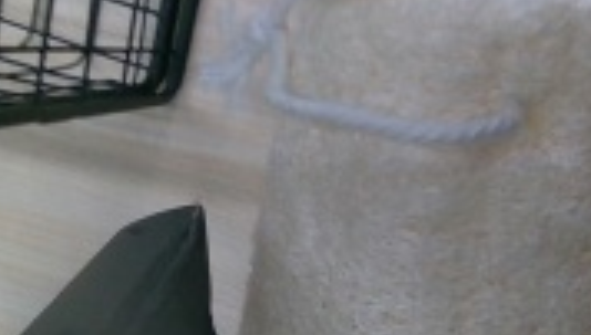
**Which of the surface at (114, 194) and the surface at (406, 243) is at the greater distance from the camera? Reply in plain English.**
That's the surface at (114, 194).

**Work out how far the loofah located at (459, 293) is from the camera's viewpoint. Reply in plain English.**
It's roughly 6.8 cm from the lens.

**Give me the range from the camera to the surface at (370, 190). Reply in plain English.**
That's 6.9 cm.

